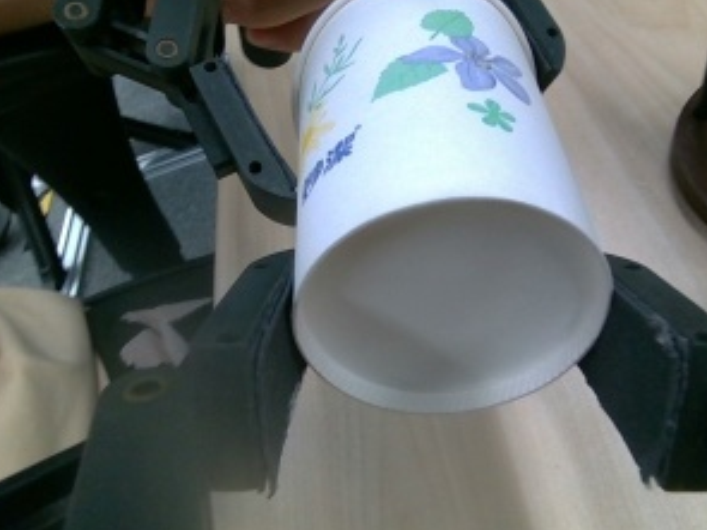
Out of the cup at (434,195) and the spot at (593,195), which one is the farther away? The spot at (593,195).
How far into the scene is the spot at (511,521), counting from the camera, in mm? Roughly 157 mm.
If I'm looking through this camera, how far away is the spot at (164,267), in mm? Roughly 517 mm.
between the spot at (34,380) and the spot at (530,416) which is further from camera The spot at (34,380).
Q: distance between the cup at (434,195) and the spot at (511,521), in mm? Roughly 135 mm.
Please report the distance between the lens and the spot at (283,15). In mm, please. Roughly 180 mm.
